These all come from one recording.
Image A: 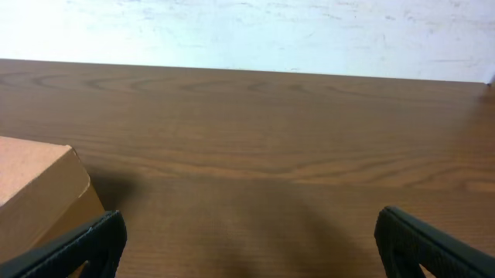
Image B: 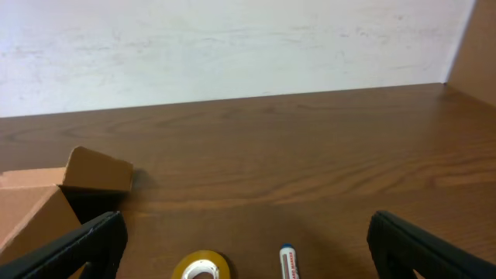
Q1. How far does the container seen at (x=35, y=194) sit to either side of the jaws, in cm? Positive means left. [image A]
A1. +14.1

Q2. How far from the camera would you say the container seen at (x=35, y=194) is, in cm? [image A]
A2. 16.6

